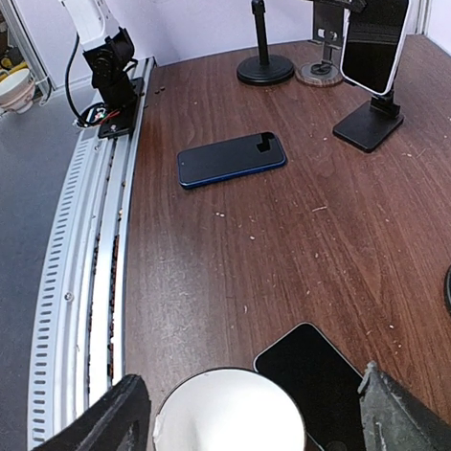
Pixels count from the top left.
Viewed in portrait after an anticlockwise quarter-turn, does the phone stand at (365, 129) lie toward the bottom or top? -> top
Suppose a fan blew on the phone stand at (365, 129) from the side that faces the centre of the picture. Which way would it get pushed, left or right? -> right
